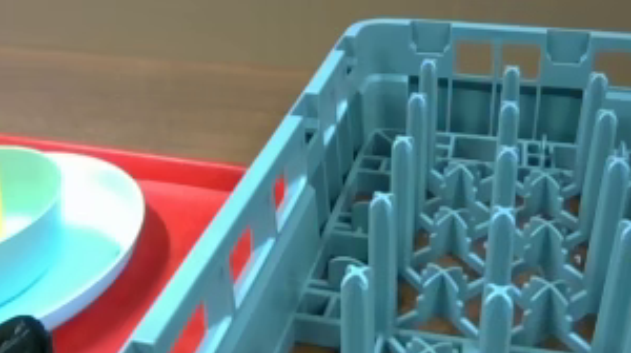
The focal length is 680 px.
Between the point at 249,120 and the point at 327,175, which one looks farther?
the point at 249,120

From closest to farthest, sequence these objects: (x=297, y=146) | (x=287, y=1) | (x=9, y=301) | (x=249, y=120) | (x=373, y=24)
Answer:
(x=297, y=146) < (x=9, y=301) < (x=373, y=24) < (x=249, y=120) < (x=287, y=1)

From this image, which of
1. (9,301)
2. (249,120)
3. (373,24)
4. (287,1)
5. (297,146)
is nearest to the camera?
(297,146)

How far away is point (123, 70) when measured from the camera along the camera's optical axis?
0.676 meters

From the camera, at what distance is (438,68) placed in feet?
1.561

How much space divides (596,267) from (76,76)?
50.8 centimetres

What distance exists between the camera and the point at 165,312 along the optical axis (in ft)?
0.763

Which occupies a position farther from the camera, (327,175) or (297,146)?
(327,175)

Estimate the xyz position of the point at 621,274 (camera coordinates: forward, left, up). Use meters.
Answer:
(0.284, -0.130, -0.041)

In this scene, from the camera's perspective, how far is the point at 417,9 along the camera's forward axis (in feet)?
1.956

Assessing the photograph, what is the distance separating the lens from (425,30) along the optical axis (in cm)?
46.6

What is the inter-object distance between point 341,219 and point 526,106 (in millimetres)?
162

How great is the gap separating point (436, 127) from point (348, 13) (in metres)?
0.194

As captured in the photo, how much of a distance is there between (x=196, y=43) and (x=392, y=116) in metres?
0.269

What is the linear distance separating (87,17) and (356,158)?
1.245 feet

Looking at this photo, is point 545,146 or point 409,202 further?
point 545,146

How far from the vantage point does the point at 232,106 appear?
59.4cm

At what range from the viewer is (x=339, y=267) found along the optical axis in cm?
37.9

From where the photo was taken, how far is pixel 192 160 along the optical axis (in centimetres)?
49.2

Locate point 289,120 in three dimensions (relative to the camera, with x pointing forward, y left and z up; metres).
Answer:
(0.345, 0.012, 0.029)

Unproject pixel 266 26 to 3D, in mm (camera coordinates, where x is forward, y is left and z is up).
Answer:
(648, 46, 144)

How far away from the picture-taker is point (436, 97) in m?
0.481
